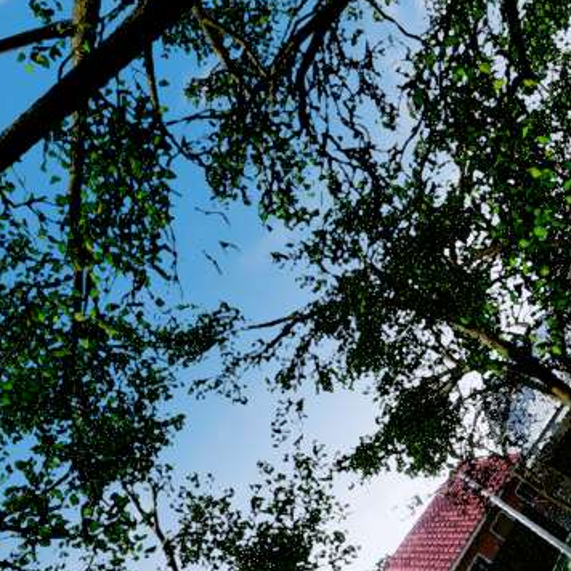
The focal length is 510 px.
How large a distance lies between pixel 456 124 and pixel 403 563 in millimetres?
32750

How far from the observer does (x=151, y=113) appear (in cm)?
626

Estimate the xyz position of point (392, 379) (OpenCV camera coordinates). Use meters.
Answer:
(6.12, 5.37, 28.28)

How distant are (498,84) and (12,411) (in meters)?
5.75

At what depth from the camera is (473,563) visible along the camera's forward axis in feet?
93.5

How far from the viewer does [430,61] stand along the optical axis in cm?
503

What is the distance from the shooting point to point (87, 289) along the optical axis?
8.82 meters

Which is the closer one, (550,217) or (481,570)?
(550,217)

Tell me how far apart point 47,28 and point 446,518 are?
34602 millimetres

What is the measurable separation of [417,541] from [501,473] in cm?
717

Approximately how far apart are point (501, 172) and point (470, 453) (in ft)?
142

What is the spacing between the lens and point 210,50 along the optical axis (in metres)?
12.9

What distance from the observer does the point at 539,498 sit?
104 feet

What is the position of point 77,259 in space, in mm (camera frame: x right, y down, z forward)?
(-1721, -203, 4476)

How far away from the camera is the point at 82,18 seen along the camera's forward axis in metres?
6.68

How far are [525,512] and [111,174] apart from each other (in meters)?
27.4

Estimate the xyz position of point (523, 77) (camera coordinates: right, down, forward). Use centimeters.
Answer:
(245, -210, 521)

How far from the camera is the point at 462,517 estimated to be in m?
31.3

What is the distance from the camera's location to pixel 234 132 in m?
13.3
